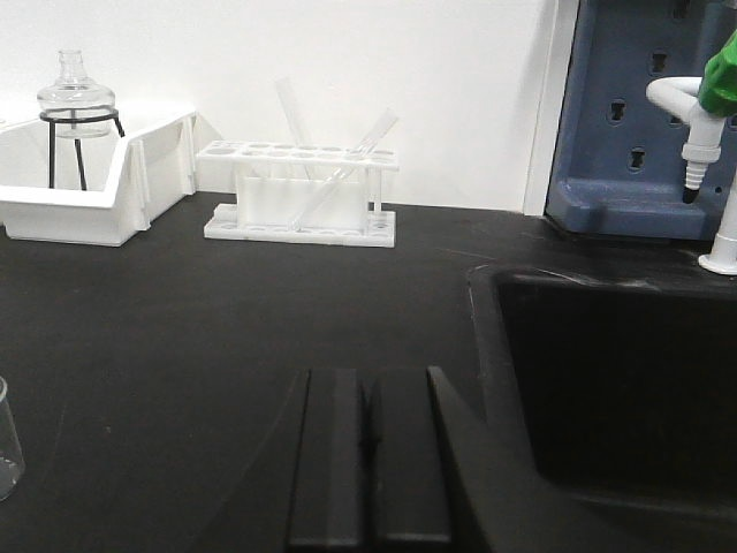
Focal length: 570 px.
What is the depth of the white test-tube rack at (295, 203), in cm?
64.2
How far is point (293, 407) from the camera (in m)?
0.102
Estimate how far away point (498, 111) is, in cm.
72.2
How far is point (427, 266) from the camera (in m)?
0.599
